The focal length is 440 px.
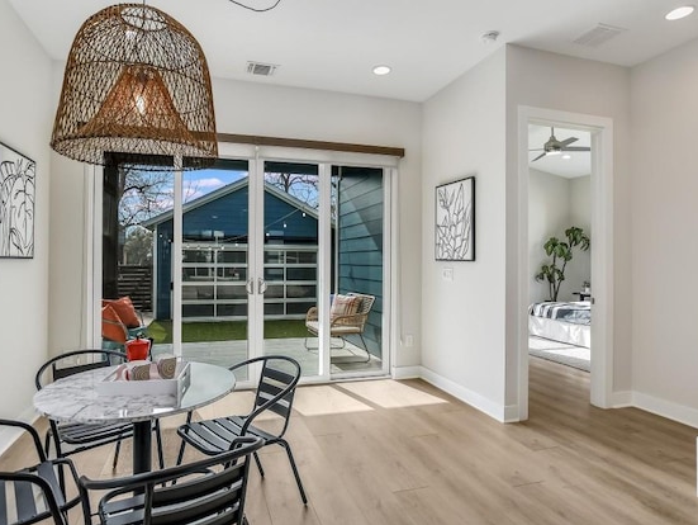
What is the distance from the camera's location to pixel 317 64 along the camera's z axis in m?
3.83

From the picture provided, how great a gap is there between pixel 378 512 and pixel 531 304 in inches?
243

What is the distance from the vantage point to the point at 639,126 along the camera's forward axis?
3.90 m

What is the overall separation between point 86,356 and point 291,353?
1844 mm

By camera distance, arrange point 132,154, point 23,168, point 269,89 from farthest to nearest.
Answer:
point 269,89
point 23,168
point 132,154

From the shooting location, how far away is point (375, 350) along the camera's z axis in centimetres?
482

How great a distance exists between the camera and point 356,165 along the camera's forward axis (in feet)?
15.0

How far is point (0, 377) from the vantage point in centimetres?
270

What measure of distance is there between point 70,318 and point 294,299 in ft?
6.51

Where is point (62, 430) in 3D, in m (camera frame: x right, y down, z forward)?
(-1.42, 0.83, 2.12)

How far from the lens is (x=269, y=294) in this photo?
4323 mm

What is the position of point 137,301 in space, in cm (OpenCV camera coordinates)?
(-194, 35, 396)

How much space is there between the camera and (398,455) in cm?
286

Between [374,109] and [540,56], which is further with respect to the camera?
[374,109]

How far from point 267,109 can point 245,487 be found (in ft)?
11.9

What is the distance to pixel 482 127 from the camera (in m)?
3.78

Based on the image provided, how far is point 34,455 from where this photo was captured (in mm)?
2666

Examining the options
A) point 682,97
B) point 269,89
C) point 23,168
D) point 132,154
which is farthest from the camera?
point 269,89

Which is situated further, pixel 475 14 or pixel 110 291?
pixel 110 291

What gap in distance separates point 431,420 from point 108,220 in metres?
3.23

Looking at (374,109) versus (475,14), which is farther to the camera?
(374,109)

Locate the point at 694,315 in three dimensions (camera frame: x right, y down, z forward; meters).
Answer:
(2.60, 0.40, 3.48)

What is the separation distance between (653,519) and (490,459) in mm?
850
